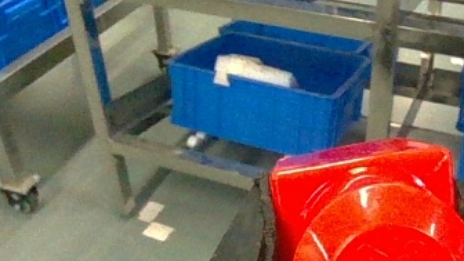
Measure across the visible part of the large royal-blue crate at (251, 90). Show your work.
Real size ≈ 45.7 cm
Opposite edges: (170, 75), (357, 110)
Size in the image = √((357 - 170)² + (110 - 75)²) = 190 px
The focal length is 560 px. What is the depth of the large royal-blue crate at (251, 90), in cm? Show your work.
Distance from the camera = focal length × real size / size in the image = 560 × 45.7 / 190 = 134.7 cm
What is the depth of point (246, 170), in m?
1.241
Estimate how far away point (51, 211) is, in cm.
150.3
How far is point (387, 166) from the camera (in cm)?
8.9
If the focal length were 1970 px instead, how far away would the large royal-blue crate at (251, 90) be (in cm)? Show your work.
Distance from the camera = focal length × real size / size in the image = 1970 × 45.7 / 190 = 473.8 cm
